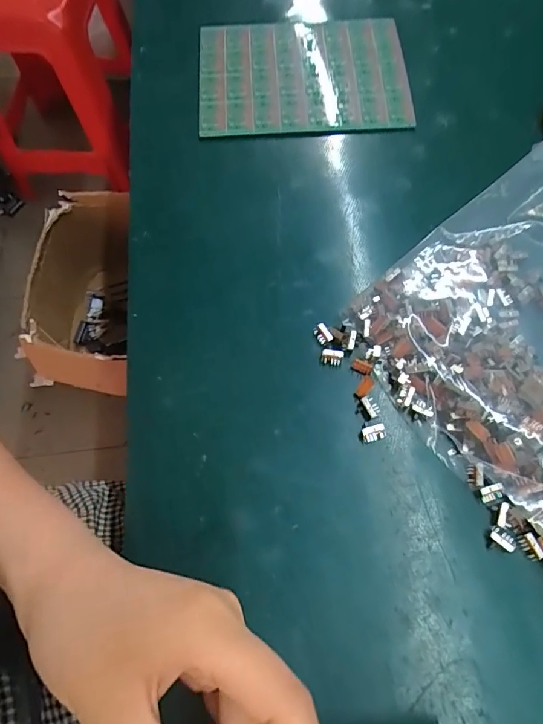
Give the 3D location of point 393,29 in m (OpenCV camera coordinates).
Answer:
(0.105, -0.285, 0.391)

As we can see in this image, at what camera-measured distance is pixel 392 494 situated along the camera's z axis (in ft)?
0.843

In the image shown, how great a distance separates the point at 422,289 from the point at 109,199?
2.638 ft

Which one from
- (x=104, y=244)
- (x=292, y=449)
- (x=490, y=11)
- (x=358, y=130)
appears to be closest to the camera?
(x=292, y=449)

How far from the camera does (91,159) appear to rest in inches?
41.77

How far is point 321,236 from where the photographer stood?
1.048 feet

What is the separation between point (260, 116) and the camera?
359 mm

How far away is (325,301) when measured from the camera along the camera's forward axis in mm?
298

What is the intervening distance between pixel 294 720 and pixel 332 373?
0.179m

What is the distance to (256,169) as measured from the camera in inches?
13.49

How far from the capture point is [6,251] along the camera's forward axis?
1.235m

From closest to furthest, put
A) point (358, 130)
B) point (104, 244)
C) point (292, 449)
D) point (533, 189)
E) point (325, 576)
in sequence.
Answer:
point (325, 576) < point (292, 449) < point (533, 189) < point (358, 130) < point (104, 244)

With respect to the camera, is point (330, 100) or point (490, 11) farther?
point (490, 11)

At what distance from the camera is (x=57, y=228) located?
0.937m

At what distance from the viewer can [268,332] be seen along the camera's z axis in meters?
0.299

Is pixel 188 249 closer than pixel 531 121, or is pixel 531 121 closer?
pixel 188 249

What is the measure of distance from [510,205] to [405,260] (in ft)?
0.284

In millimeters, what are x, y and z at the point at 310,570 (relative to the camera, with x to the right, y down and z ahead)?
(21, 112, 244)

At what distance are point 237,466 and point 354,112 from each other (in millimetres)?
283

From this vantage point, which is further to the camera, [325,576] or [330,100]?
[330,100]

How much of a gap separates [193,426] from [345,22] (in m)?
0.367

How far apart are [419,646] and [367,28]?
45.9 cm

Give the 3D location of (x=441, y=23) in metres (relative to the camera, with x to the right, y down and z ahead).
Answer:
(0.148, -0.295, 0.397)
